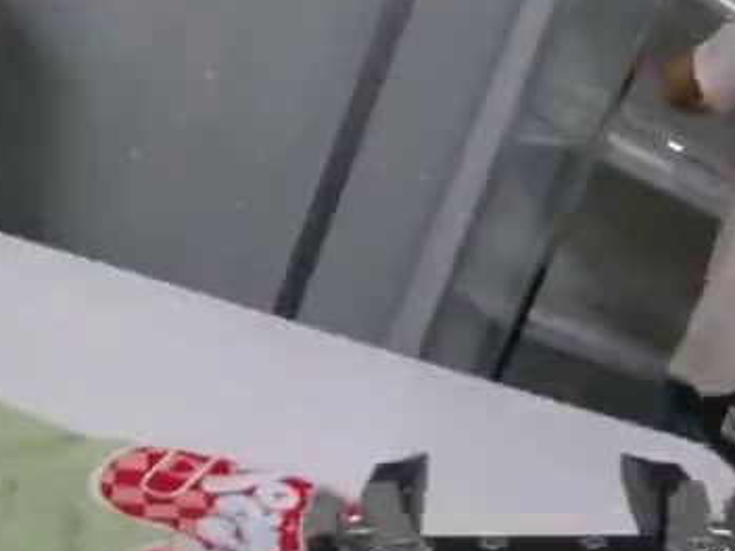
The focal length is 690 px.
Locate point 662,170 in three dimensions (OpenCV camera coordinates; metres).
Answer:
(0.588, -0.212, 1.307)

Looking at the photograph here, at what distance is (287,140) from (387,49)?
33.9 centimetres

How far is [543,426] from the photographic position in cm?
56.8

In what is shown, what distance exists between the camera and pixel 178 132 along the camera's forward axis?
1758 millimetres

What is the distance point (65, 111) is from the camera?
1.72 meters

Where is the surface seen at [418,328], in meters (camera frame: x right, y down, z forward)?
(0.133, 0.134, 1.728)

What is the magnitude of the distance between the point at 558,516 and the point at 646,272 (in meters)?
1.53

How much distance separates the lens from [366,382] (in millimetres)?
519

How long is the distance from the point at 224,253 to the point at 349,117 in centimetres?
46.9

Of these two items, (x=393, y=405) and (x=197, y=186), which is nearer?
(x=393, y=405)

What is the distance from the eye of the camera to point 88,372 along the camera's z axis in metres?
0.39

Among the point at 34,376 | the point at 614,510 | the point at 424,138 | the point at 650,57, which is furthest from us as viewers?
the point at 424,138

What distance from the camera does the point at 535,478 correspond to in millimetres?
461

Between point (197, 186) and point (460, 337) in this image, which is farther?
point (197, 186)

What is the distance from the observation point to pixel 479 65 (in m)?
1.80

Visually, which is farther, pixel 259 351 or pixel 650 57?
pixel 650 57

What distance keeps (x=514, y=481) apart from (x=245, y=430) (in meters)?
0.18

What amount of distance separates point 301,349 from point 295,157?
4.349 ft

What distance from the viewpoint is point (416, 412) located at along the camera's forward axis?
0.50 m

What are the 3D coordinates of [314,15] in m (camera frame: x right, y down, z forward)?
(-0.119, -0.624, 1.730)

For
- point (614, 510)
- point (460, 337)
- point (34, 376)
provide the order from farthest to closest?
point (460, 337)
point (614, 510)
point (34, 376)

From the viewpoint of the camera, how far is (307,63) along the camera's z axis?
175.6 centimetres

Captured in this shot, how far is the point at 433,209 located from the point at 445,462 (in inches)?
58.15
